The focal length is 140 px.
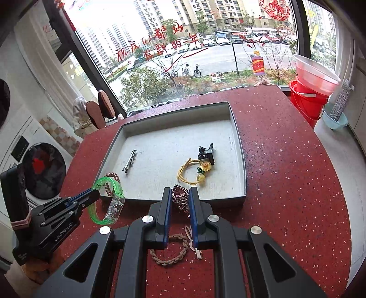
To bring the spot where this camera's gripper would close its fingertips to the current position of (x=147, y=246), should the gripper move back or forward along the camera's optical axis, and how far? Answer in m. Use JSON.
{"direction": "back", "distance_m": 0.067}

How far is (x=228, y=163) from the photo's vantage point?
0.757 ft

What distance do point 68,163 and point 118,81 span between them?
0.923m

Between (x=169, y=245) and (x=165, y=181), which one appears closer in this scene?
(x=169, y=245)

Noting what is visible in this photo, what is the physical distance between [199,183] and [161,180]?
0.071 m

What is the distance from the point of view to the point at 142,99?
1.193 metres

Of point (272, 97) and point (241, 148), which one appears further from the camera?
point (272, 97)

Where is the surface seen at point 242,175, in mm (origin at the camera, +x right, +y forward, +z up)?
(95, 197, -29)

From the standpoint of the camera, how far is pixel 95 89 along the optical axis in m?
1.056

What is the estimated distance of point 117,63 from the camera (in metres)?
0.887

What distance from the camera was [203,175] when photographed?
22.1cm

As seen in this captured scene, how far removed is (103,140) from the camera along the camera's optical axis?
0.435 meters

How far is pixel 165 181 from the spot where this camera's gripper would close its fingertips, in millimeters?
125

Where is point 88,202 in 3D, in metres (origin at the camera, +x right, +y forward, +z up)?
(-0.138, 0.175, -0.070)

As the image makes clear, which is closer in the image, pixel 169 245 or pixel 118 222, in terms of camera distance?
pixel 169 245

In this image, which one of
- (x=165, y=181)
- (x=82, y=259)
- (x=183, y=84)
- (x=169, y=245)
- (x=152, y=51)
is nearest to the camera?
(x=82, y=259)

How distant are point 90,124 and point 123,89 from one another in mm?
434

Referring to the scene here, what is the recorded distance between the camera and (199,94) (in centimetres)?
109.3

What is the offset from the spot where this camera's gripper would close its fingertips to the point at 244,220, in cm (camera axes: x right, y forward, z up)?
(9.0, 4.0, -5.4)

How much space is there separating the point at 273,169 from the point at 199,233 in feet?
0.639

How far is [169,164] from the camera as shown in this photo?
27.1 cm

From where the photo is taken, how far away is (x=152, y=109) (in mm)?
433

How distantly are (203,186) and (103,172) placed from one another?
0.751 feet

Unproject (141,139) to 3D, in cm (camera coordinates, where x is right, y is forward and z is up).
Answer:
(-9.8, 35.1, 4.3)

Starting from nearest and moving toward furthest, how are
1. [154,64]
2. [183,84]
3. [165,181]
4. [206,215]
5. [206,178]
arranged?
[206,215] < [206,178] < [165,181] < [154,64] < [183,84]

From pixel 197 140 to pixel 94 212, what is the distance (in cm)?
23.5

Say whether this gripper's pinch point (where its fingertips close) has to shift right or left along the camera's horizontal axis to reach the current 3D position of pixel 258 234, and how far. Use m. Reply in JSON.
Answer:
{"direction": "right", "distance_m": 0.040}
